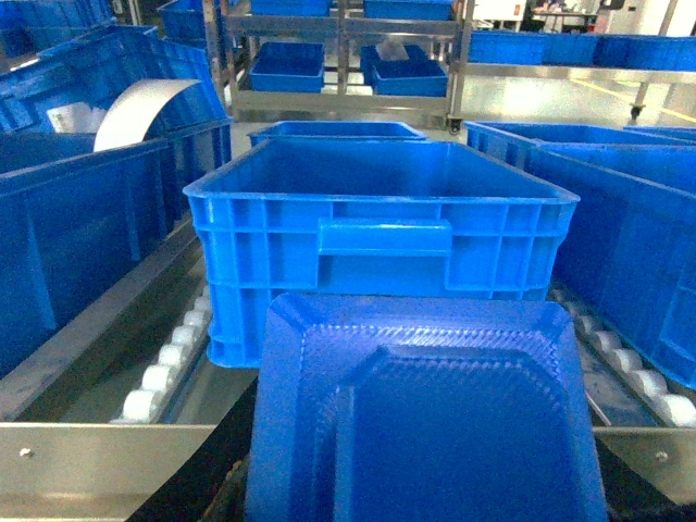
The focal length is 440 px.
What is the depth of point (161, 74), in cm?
76.8
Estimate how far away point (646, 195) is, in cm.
42.1
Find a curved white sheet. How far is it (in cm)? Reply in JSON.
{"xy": [141, 109], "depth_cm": 64.3}
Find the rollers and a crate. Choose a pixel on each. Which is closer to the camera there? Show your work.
Rollers: pixel (164, 363), depth ≈ 42.4 cm
Crate: pixel (381, 233), depth ≈ 32.9 cm
Depths: 32.9 < 42.4
Answer: crate
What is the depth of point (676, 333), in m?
0.391
